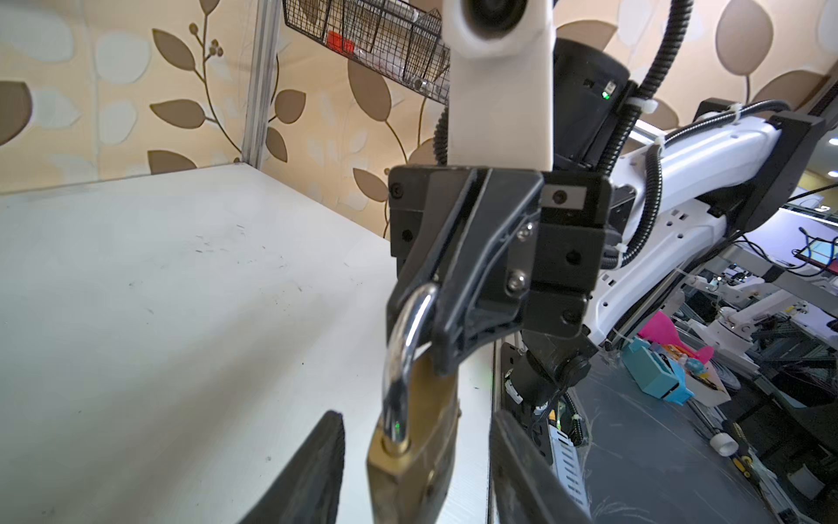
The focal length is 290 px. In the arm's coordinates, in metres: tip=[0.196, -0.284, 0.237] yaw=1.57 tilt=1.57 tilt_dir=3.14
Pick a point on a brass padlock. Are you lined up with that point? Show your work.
Brass padlock: pixel (414, 437)
Where the gripper would land if lowered vertically: (415, 431)
Error right in the image ≈ -0.006 m
Error up in the image ≈ -0.014 m
Image right, in the arm's axes = (cos(yaw), sin(yaw)) = (cos(1.57), sin(1.57)) = (0.001, 1.000)
Image up, in the arm's axes = (-sin(yaw), cos(yaw)) = (-1.000, 0.001)
Move = error right · image right + error up · image up = -0.006 · (0.001, 1.000) + (-0.014) · (-1.000, 0.001) = (0.014, -0.006) m
New position = tip + move = (0.196, -0.284) + (0.014, -0.006) = (0.210, -0.290) m
Length of the move = √(0.014² + (-0.006)²) = 0.015 m
Lined up (within 0.02 m)? 0.015 < 0.02, so yes
